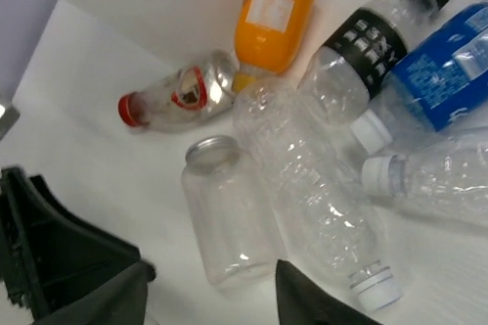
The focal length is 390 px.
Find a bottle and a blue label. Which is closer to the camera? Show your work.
Bottle: at (274, 20), depth: about 33.2 cm
Blue label: at (469, 62), depth: about 24.7 cm
Comparison: 24.7 < 33.2
Closer: blue label
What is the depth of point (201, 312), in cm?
38.7
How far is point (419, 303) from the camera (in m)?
0.290
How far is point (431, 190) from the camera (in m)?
0.268
